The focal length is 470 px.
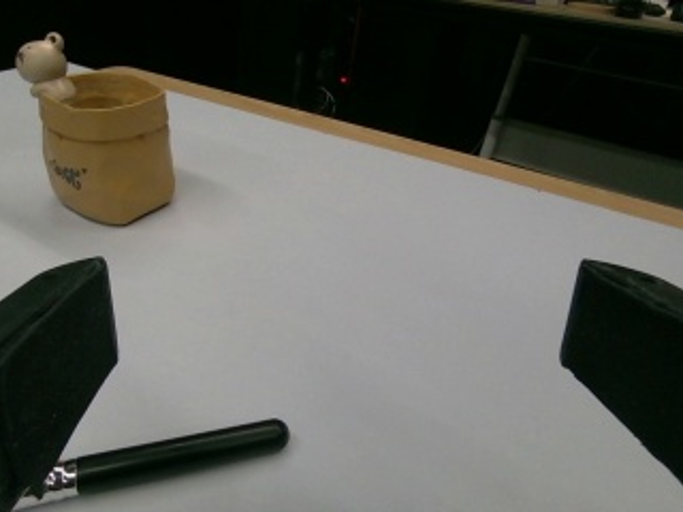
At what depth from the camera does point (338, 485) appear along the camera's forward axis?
0.17 meters

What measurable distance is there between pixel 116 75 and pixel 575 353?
12.23 inches

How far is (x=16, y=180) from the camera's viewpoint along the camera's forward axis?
0.32 metres

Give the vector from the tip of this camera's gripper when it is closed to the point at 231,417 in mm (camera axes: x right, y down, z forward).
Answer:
(-42, 59, 71)

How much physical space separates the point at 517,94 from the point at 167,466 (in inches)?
65.25

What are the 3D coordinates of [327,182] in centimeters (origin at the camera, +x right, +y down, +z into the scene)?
(-1.2, -5.8, 36.8)

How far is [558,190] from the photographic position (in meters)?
0.44

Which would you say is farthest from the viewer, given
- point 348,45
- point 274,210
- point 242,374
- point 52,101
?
point 348,45

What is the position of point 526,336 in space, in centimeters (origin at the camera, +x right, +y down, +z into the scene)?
(9.3, 4.1, 24.7)

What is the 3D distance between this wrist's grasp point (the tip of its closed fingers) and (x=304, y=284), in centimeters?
14.8

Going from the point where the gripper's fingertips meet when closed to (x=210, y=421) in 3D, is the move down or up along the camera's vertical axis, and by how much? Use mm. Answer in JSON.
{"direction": "down", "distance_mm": 59}

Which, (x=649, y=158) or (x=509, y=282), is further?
(x=649, y=158)

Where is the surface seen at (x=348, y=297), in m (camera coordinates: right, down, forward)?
(0.003, 0.023, 0.255)

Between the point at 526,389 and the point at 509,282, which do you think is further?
the point at 509,282

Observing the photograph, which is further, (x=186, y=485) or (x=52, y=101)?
(x=52, y=101)

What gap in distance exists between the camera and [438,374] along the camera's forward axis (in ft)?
0.71

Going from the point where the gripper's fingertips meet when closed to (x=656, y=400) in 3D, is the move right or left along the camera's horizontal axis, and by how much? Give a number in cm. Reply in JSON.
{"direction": "right", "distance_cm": 5.1}

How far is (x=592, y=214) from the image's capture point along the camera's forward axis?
1.207ft

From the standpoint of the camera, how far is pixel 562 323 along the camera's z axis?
0.852 ft

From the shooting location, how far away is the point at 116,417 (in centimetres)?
17.6

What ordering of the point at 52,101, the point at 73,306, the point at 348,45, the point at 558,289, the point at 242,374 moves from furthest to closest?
the point at 348,45 > the point at 558,289 > the point at 52,101 > the point at 242,374 > the point at 73,306

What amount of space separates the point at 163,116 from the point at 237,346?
0.15 meters

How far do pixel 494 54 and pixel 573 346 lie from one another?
1722mm

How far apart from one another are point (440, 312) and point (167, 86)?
0.50 m

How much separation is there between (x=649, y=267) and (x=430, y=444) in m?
0.22

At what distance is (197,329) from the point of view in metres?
0.22

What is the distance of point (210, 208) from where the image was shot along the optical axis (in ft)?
1.03
